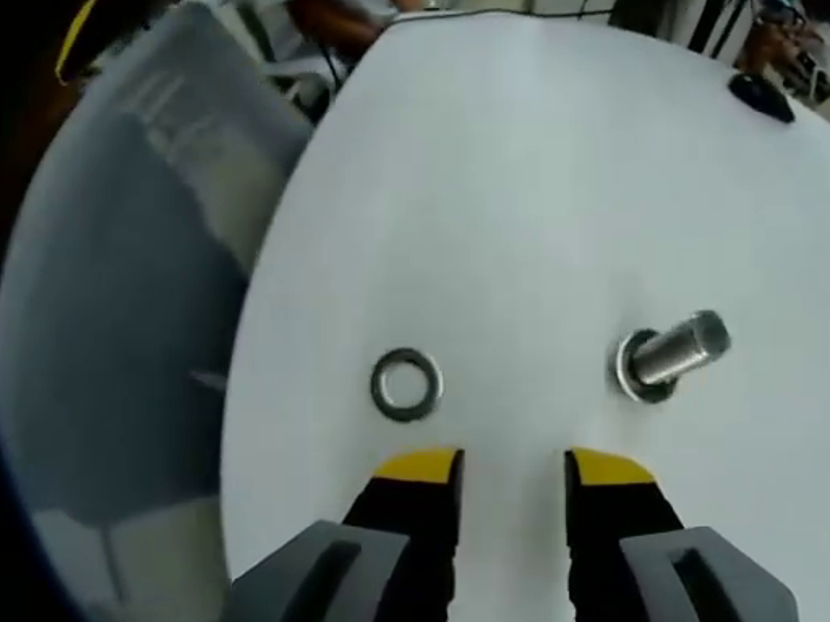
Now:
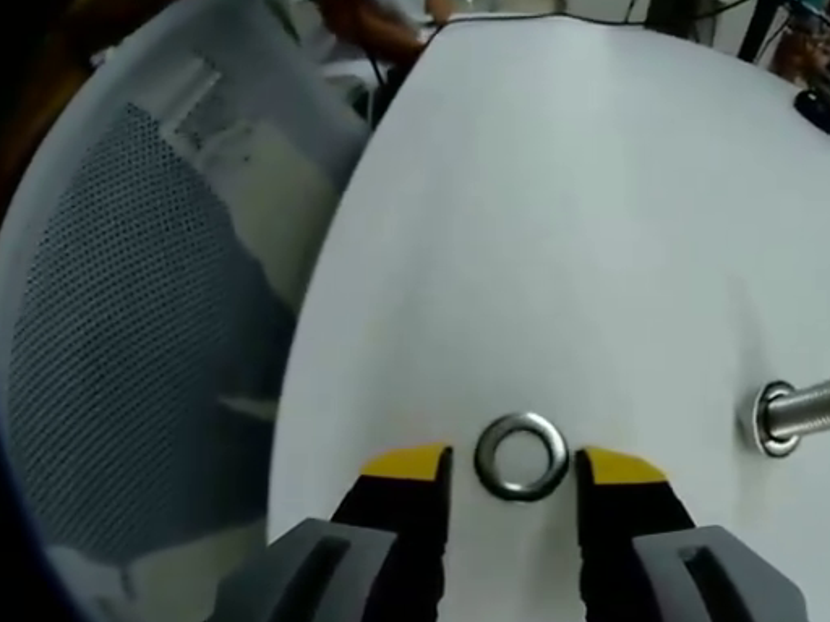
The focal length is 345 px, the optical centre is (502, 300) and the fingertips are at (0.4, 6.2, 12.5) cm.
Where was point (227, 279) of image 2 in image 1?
[196, 265]
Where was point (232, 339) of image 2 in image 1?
[201, 315]
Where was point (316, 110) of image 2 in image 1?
[269, 114]
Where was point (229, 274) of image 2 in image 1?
[198, 260]
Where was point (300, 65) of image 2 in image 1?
[255, 75]
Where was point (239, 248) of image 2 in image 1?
[207, 236]
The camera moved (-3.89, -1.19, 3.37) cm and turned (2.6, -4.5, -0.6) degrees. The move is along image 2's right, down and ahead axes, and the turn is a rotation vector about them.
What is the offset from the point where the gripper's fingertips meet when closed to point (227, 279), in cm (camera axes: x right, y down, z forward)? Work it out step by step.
In image 1: (196, 265)
Lens distortion: too large to triangulate
Estimated depth ≈ 13.1 cm
Right of the camera ≈ -13.7 cm
Down from the camera ≈ -1.1 cm
Offset = (right, down, depth) − fingertips = (-13.7, -1.1, 13.1) − (0.4, 6.2, 12.5) = (-14.1, -7.3, 0.6) cm
Would closing now pinch that exact spot? no
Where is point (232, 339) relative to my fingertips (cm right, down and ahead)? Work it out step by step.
In image 1: (201, 315)
Lens distortion: too large to triangulate
Estimated depth ≈ 13.1 cm
Right of the camera ≈ -13.4 cm
Down from the camera ≈ 1.9 cm
Offset = (right, down, depth) − fingertips = (-13.4, 1.9, 13.1) − (0.4, 6.2, 12.5) = (-13.8, -4.3, 0.6) cm
Would closing now pinch that exact spot? no
